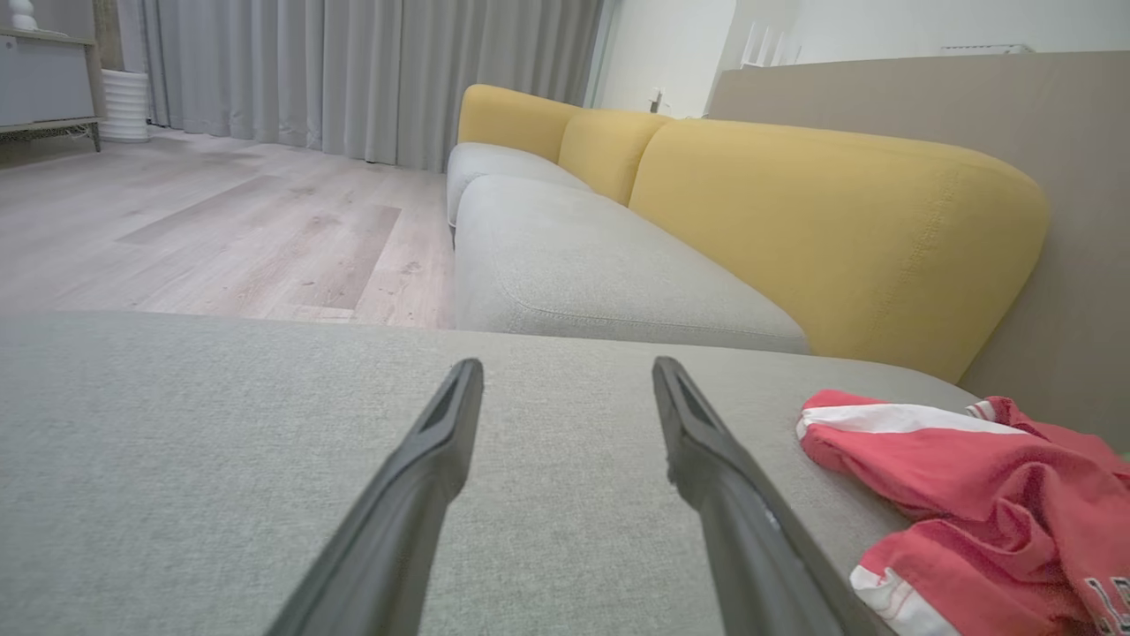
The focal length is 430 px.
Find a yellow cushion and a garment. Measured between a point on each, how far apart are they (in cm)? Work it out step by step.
Yellow cushion: at (880, 230), depth ~ 68.1 cm
Garment: at (1006, 564), depth ~ 19.1 cm
Gap across the image ~ 41.0 cm
Depth gap = 68.1 - 19.1 = 49.0 cm
Distance = sqrt(gap across the image**2 + depth gap**2) = sqrt(41.0**2 + 49.0**2) = 63.9 cm
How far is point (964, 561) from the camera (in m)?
0.192
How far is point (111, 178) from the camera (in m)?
1.655
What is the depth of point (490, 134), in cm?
255.4
